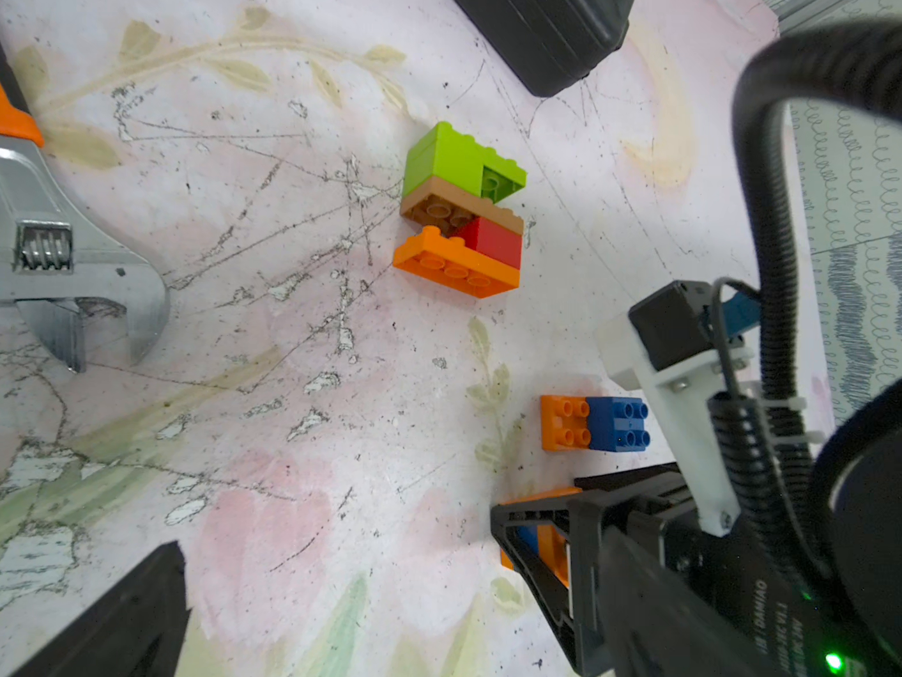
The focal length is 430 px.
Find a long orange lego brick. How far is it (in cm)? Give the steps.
Pixel: (435, 258)
Edges: (405, 242), (517, 286)
Apparent size = √((517 − 405)² + (286 − 242)²) = 120 px
Actual size ≈ 6.5 cm
Depth = focal length × actual size ÷ apparent size = 430 × 6.5 ÷ 120 = 23.3 cm
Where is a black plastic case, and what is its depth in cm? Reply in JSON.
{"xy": [546, 2], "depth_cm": 25.6}
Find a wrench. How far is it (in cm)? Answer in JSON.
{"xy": [56, 261], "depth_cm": 15.1}
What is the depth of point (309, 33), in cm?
22.6
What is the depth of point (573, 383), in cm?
29.3
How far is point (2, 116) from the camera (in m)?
0.147
